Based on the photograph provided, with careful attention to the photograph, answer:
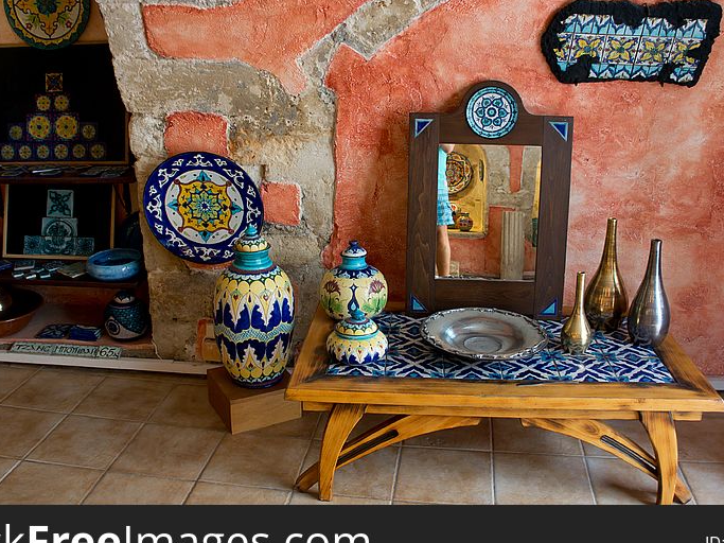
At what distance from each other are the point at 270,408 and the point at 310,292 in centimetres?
46

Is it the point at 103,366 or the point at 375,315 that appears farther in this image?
the point at 103,366

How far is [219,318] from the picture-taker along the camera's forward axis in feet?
8.49

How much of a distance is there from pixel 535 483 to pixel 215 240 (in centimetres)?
136

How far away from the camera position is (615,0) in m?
2.56

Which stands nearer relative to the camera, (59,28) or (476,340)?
(476,340)

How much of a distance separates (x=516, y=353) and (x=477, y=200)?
576mm

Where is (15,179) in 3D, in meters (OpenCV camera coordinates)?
(-1.29, -0.34, 3.11)

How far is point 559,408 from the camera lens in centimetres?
221

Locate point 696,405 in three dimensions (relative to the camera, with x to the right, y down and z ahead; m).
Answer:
(0.87, 0.35, 2.17)

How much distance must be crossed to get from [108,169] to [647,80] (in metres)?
1.98

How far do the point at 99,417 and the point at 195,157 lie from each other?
960 mm

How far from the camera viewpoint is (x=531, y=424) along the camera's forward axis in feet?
7.53

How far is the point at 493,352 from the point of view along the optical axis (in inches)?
95.1

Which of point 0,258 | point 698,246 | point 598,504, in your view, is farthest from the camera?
point 0,258

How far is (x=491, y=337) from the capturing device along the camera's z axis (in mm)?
2568

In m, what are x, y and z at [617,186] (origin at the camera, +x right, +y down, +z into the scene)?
(0.85, -0.28, 2.77)

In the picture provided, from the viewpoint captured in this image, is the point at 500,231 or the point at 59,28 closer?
the point at 500,231

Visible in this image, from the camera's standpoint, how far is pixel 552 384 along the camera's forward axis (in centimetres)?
225

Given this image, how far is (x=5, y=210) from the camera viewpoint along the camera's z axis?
134 inches

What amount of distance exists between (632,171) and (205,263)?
59.5 inches

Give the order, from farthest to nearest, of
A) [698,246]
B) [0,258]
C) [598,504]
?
[0,258]
[698,246]
[598,504]

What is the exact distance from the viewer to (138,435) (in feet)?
9.07
